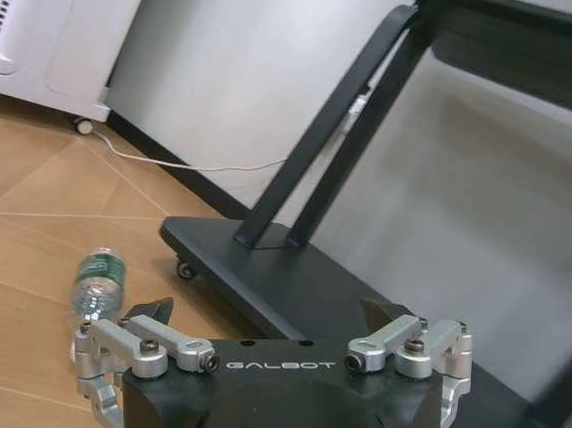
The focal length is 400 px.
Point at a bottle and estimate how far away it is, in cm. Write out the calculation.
Pixel: (96, 278)
Endpoints: (74, 283), (124, 287)
Span in pixels = sqrt((124 - 74)**2 + (287 - 283)**2) = 50 px
Actual span ~ 5.6 cm
Depth = focal length * actual span / span in pixels = 400 * 5.6 / 50 = 44.8 cm
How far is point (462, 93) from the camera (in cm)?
82.2
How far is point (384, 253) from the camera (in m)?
0.892
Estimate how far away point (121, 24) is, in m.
1.010
